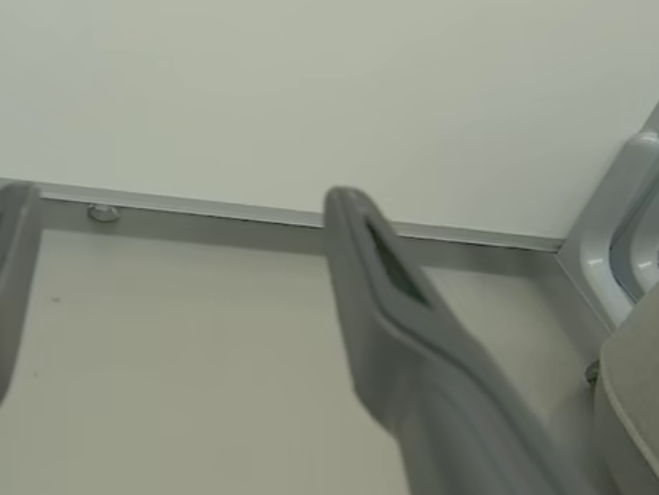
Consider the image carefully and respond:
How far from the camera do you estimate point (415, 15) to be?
0.726 metres

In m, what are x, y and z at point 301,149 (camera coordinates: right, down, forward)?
(-0.031, -0.109, 0.795)

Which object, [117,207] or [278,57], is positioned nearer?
[278,57]

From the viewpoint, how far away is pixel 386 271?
0.103 m

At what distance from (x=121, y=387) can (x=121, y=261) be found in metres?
0.188

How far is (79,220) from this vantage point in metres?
0.850

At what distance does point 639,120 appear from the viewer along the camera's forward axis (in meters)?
0.880

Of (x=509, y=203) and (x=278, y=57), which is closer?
(x=278, y=57)

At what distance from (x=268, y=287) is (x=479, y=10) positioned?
0.379 m

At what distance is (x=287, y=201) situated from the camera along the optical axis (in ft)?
2.740

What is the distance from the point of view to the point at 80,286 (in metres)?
0.769

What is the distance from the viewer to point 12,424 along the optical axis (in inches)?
24.07

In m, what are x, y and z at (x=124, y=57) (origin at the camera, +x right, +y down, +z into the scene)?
(-0.200, -0.190, 0.673)

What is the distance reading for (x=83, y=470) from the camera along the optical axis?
0.604 m

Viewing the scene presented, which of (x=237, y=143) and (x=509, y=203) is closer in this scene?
(x=237, y=143)

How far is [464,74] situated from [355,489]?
0.434 m

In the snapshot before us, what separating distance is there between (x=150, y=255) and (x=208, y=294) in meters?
0.090

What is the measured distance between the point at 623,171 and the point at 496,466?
0.895 m

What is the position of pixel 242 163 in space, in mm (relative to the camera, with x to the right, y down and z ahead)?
(-96, -94, 788)

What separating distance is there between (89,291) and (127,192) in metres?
0.121

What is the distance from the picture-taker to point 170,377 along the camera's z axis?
0.714m
